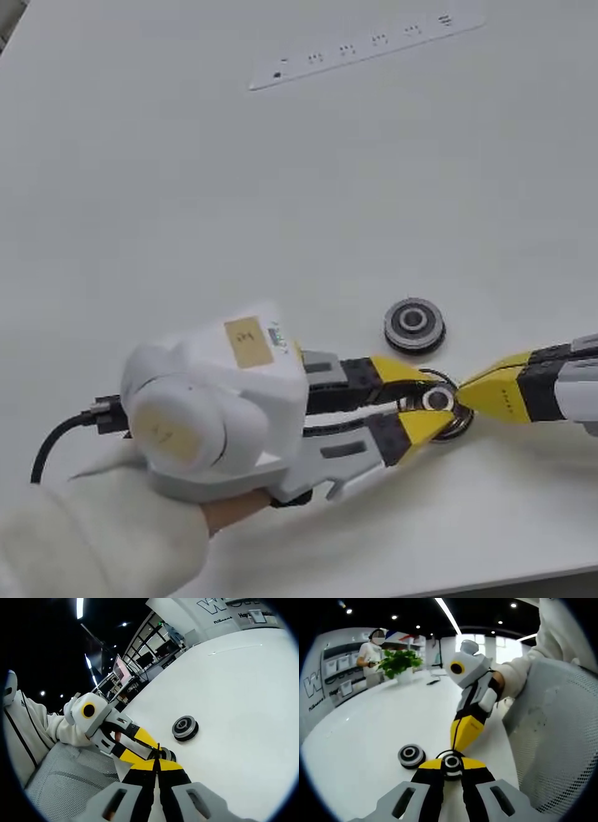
Q: From where this photo was taken, how far away is pixel column 426, row 656 in metres? Number only.
A: 4.137
Q: Is it pixel column 500, row 637 or pixel column 382, row 726 that's farther from the camera?
A: pixel column 500, row 637
Q: Roughly how far is pixel column 400, row 705 from pixel column 426, row 656 in the actual scene in metres? Number only.
A: 4.751
Q: Could you figure out which of pixel column 441, row 730 and pixel column 474, row 723 is farther away?
A: pixel column 441, row 730
